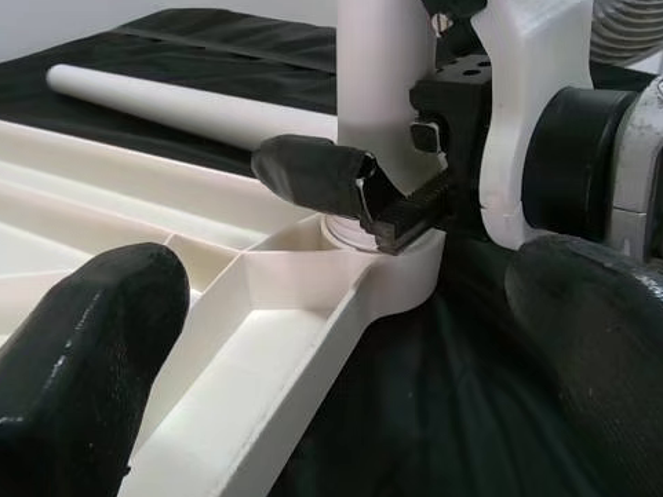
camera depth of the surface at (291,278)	22.6 centimeters
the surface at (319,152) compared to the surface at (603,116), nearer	the surface at (603,116)
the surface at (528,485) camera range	17.9 centimeters
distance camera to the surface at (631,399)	7.4 centimeters
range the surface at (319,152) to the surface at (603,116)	9.0 centimeters
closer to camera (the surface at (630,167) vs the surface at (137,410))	the surface at (137,410)
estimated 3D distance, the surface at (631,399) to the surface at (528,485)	12.0 centimeters
